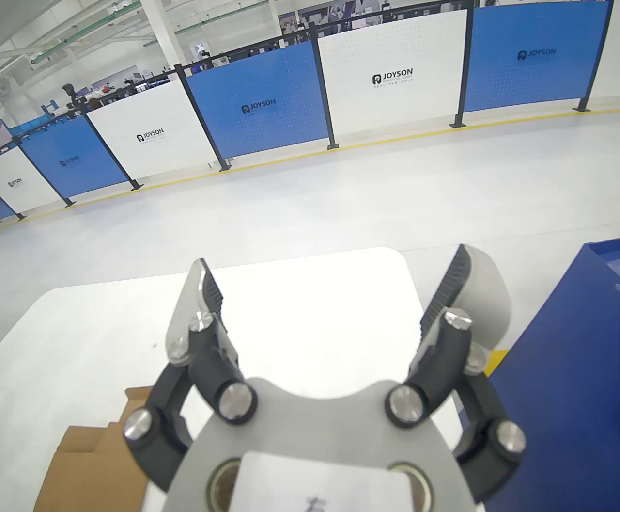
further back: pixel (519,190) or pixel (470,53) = Pixel (470,53)
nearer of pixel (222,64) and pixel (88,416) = Pixel (88,416)
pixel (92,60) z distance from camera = 3.73 m
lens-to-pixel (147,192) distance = 3.12 m
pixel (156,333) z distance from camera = 0.42 m
